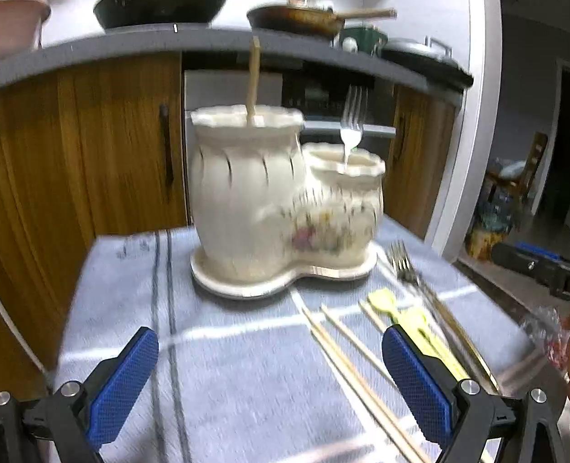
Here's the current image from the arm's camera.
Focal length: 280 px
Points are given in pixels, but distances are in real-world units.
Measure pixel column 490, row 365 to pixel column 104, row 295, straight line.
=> I get 36.8 cm.
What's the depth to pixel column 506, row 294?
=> 109.4 cm.
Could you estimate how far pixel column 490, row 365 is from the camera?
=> Looks like 18.0 cm.
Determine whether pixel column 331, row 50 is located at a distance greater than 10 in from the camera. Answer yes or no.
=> Yes
